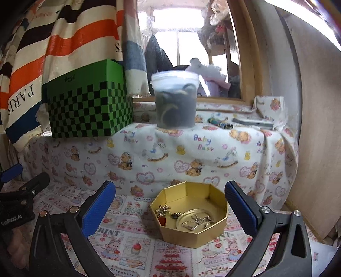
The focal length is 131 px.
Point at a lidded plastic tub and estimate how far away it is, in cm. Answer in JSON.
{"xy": [175, 98], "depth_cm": 21.4}
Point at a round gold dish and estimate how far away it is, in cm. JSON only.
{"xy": [196, 220], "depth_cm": 18.6}
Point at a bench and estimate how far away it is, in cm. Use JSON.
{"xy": [132, 251], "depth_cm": 13.0}
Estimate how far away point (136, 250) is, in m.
0.133
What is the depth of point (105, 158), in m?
0.235
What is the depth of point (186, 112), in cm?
22.6
